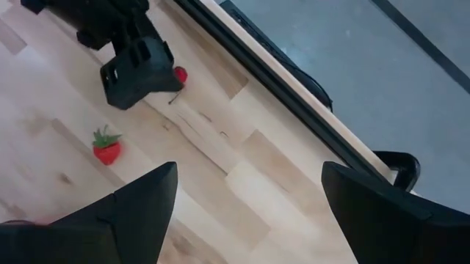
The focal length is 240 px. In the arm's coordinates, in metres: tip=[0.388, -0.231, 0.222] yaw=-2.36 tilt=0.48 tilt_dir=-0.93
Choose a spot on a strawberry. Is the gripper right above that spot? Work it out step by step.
Strawberry: pixel (106, 145)
Spot straight below the gripper: (230, 164)
Error right in the image ≈ -0.154 m
Error up in the image ≈ 0.023 m
Image right, in the arm's axes = (cos(yaw), sin(yaw)) = (cos(-2.36), sin(-2.36)) = (-0.710, -0.704)
Image up, in the arm's axes = (-sin(yaw), cos(yaw)) = (0.704, -0.710)
Move = error right * image right + error up * image up = -0.154 * (-0.710, -0.704) + 0.023 * (0.704, -0.710) = (0.126, 0.092) m
Target = tip + move = (0.388, -0.231) + (0.126, 0.092) = (0.514, -0.139) m
Length of the move = sqrt(0.126^2 + 0.092^2) = 0.156 m
Lined up (within 0.02 m)? 0.156 >= 0.02, so no
